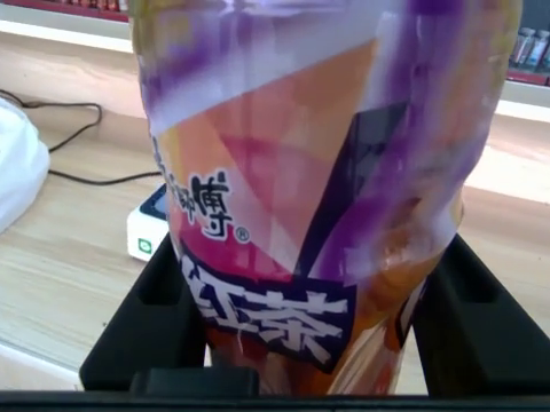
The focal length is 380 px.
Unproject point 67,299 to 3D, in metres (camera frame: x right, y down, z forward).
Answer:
(-0.202, 0.090, 0.362)

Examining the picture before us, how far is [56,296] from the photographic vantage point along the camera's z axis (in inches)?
14.28

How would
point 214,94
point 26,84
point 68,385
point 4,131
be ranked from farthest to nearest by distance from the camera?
1. point 26,84
2. point 4,131
3. point 68,385
4. point 214,94

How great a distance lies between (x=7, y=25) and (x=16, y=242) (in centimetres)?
44.7

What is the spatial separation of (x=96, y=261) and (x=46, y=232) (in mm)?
84

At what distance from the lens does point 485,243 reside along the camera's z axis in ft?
1.624

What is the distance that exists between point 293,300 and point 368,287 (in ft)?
0.046

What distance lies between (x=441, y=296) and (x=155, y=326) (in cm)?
6.0

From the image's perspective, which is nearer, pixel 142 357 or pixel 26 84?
pixel 142 357

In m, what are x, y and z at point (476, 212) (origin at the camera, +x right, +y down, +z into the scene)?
(0.301, 0.009, 0.557)

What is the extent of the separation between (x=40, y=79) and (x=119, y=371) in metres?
0.904

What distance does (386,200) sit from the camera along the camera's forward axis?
61mm

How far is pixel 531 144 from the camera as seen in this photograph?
559 mm

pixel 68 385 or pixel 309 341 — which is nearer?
pixel 309 341

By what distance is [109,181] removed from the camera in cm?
54.0

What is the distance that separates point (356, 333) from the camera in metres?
0.075

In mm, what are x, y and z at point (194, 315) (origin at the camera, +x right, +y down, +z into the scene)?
(-17, 23, 79)

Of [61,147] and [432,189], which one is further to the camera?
[61,147]

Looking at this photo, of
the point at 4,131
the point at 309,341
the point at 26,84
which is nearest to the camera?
the point at 309,341

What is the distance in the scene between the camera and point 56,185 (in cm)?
52.1

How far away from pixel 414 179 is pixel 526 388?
0.129ft

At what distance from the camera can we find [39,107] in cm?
75.3

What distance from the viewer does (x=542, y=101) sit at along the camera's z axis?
0.489 meters
